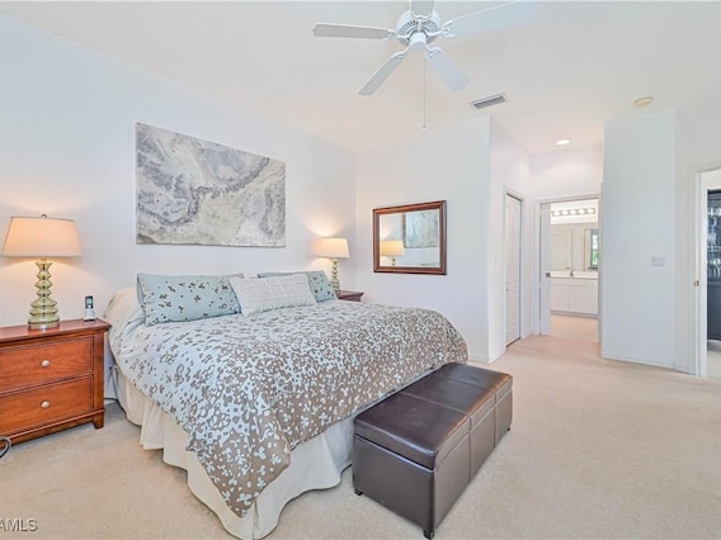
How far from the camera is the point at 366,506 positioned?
167 centimetres

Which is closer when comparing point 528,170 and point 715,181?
point 528,170

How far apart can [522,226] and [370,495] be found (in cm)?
438

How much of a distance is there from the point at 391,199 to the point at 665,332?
3343 mm

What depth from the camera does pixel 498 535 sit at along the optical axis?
1.51 meters

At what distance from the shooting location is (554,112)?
12.0 feet

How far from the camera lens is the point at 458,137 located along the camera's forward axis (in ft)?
13.1

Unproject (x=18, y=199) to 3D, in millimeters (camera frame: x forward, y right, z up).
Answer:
(2312, -2298, 473)

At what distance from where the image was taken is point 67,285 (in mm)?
2508

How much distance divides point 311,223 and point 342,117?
1.28 m

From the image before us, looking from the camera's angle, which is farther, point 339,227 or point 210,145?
point 339,227

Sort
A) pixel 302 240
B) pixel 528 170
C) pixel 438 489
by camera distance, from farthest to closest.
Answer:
pixel 528 170
pixel 302 240
pixel 438 489

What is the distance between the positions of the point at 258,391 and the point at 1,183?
2334mm

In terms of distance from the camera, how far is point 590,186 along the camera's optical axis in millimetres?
4697

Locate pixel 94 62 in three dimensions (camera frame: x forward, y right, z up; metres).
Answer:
(2.60, -2.00, 1.56)

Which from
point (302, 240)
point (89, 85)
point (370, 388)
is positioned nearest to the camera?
point (370, 388)

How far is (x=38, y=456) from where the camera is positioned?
6.59ft

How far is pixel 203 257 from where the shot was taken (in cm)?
326

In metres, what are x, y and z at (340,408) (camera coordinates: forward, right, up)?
(1.79, -0.10, -0.71)

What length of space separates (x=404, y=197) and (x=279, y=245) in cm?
172

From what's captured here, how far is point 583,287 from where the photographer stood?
6886mm

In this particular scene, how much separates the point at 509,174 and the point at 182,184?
372 cm

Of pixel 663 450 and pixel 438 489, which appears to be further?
pixel 663 450
